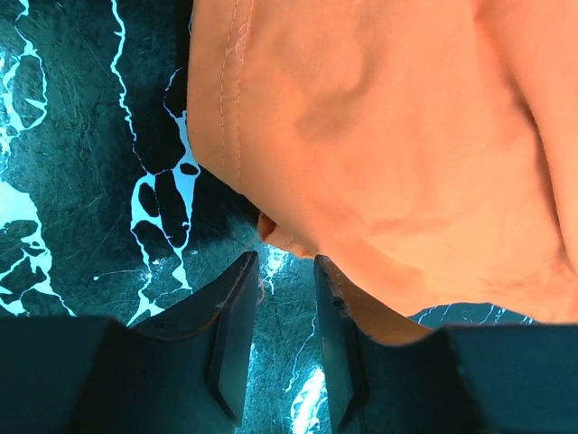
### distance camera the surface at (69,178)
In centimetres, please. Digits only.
12.4

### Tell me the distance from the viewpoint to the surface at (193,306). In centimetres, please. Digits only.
9.1

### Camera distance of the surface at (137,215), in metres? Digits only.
0.139

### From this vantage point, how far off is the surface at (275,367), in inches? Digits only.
8.1

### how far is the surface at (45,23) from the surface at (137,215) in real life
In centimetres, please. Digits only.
6.8

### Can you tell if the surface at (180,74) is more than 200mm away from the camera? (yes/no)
No

